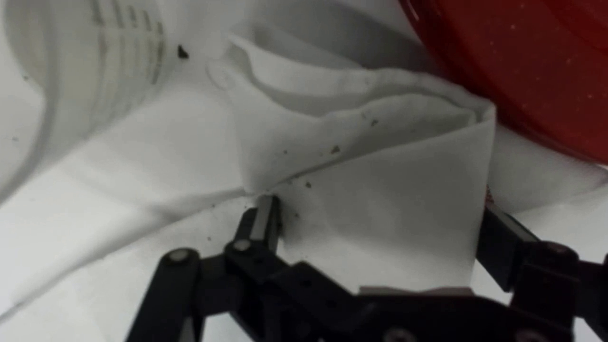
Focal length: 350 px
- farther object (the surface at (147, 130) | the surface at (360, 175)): surface at (147, 130)
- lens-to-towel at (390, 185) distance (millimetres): 131
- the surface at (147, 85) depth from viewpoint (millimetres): 124
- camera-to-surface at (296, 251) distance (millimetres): 153
